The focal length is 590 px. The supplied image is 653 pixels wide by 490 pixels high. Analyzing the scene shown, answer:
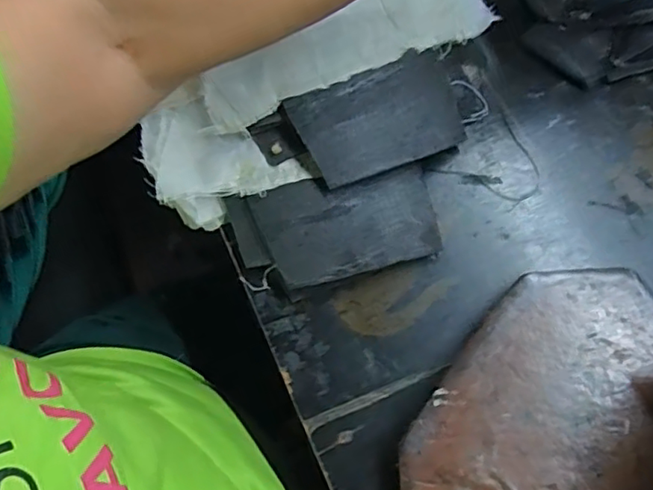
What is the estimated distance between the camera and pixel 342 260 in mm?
361

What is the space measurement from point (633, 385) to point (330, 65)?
25.4cm

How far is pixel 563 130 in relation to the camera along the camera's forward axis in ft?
1.30

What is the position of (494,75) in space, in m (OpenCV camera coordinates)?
(0.116, -0.118, 0.409)

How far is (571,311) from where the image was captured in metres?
0.34

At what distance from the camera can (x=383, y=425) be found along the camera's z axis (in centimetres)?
35.4

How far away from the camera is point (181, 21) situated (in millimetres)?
265

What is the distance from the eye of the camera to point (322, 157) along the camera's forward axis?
1.166 feet

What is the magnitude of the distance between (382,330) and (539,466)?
0.12 metres

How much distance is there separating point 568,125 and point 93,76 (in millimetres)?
297

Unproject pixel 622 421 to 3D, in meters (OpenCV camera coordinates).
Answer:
(0.163, 0.097, 0.324)

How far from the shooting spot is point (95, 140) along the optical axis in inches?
11.39

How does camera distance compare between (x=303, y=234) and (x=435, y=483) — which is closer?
(x=435, y=483)

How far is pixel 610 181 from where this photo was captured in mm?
382

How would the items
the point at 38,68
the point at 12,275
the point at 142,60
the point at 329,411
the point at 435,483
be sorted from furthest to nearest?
1. the point at 12,275
2. the point at 329,411
3. the point at 435,483
4. the point at 142,60
5. the point at 38,68

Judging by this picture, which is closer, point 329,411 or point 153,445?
point 153,445

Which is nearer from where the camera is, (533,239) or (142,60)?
(142,60)

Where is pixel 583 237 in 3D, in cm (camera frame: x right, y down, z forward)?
(16.3, -0.5, 37.4)

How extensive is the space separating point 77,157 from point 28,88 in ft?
0.14

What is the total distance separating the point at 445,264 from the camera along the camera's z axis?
37.9 cm

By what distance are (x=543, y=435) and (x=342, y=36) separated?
0.850 feet

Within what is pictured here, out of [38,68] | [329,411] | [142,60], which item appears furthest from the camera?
[329,411]

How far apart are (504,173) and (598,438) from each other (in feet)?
0.56
